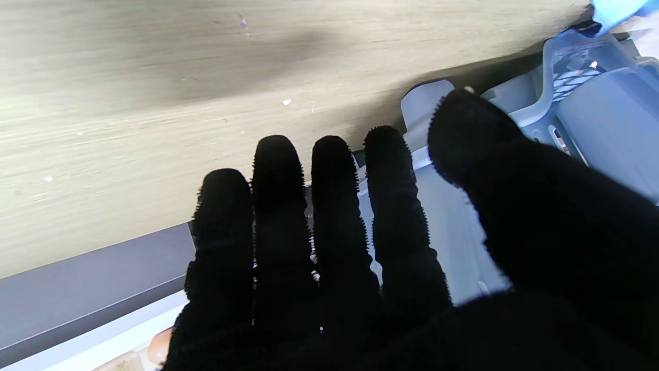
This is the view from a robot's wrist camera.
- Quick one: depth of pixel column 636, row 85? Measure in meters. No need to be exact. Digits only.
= 0.22
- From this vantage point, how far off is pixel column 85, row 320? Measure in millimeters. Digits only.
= 469
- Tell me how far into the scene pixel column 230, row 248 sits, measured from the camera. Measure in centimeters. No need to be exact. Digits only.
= 9
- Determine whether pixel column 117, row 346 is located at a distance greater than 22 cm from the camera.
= Yes
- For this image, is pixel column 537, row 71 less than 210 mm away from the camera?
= No
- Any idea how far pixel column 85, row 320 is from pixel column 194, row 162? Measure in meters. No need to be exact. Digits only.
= 0.46
